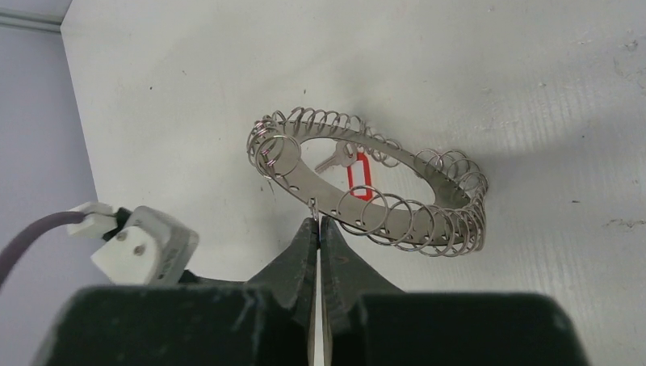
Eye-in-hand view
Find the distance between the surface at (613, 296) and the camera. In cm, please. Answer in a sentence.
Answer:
In this image, the depth of the surface at (613, 296) is roughly 20.1cm.
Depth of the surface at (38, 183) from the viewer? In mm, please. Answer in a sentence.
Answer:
In camera coordinates, the surface at (38, 183) has a depth of 762mm.
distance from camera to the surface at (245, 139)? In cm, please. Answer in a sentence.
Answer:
Looking through the camera, the surface at (245, 139) is about 40.2cm away.
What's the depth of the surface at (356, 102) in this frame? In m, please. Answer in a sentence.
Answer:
The distance from the camera to the surface at (356, 102) is 0.294m.
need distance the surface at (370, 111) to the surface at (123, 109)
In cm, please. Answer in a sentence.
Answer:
Between the surface at (370, 111) and the surface at (123, 109), the distance is 52.9cm.
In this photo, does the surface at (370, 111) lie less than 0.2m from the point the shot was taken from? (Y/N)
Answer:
N
